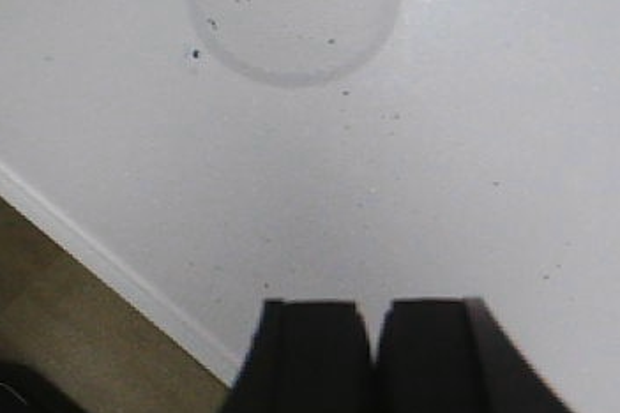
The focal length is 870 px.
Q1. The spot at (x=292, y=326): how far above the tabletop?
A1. ~226 millimetres.

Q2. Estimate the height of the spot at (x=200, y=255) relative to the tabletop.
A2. ~0 millimetres.

